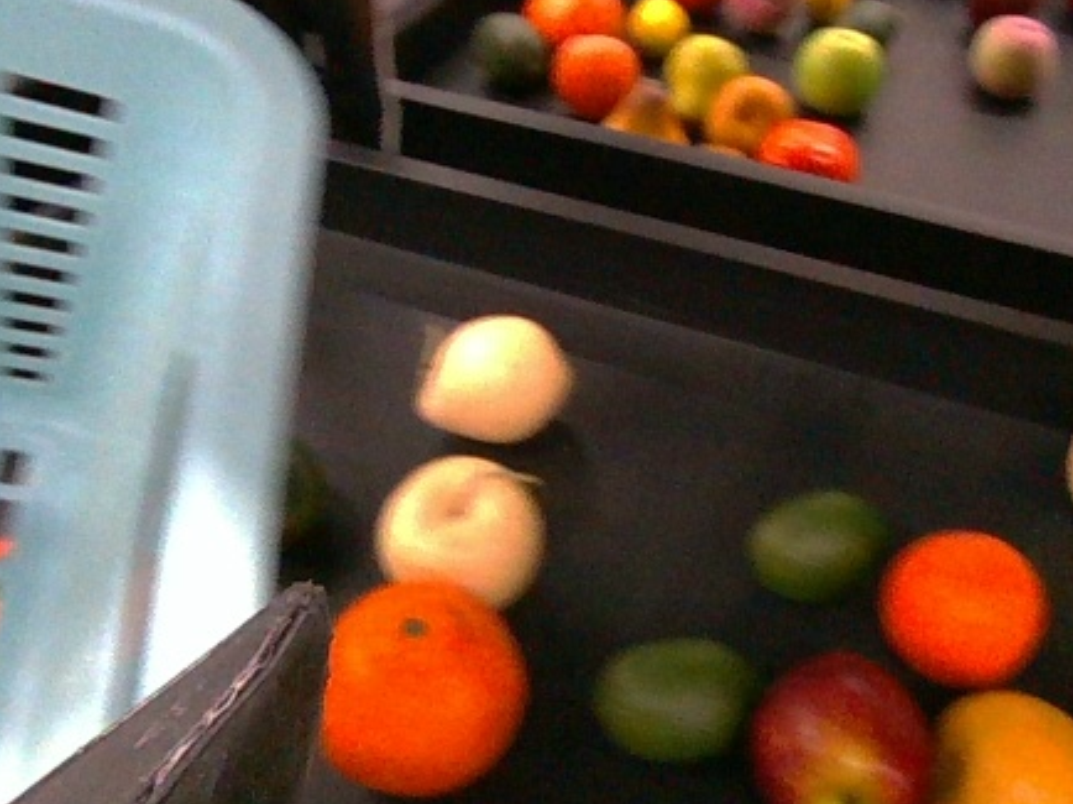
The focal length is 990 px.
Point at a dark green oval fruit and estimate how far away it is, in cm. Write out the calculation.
Position in the image: (673, 698)
Edges: (594, 700), (752, 700)
Size in pixels = 752 - 594 = 158 px
Real size ≈ 7.6 cm
Depth = focal length · real size / size in pixels = 990 · 7.6 / 158 = 47.6 cm
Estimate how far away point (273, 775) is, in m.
0.087
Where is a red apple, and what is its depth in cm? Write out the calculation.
Position in the image: (836, 731)
Edges: (750, 750), (930, 750)
Size in pixels = 930 - 750 = 180 px
Real size ≈ 8.0 cm
Depth = focal length · real size / size in pixels = 990 · 8.0 / 180 = 44.0 cm
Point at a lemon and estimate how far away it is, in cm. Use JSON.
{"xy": [646, 33], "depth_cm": 96.2}
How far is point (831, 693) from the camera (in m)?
0.439
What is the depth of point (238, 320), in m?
0.217
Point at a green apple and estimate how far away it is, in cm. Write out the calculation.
Position in the image: (836, 68)
Edges: (792, 72), (883, 72)
Size in pixels = 883 - 792 = 91 px
Real size ≈ 8.6 cm
Depth = focal length · real size / size in pixels = 990 · 8.6 / 91 = 93.6 cm
